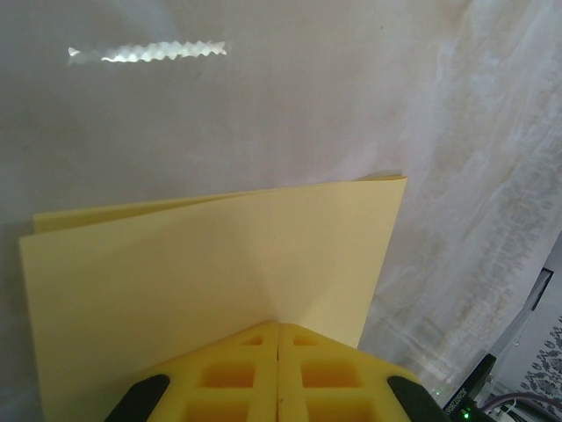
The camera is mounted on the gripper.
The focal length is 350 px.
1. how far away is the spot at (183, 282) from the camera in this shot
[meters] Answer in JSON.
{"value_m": 0.065}
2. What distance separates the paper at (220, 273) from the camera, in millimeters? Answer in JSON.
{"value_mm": 70}
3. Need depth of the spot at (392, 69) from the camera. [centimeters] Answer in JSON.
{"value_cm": 8.0}
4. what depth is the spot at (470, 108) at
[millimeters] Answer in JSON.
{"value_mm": 116}
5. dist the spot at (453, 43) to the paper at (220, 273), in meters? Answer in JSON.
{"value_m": 0.086}
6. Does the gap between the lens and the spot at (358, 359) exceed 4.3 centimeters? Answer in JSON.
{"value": true}
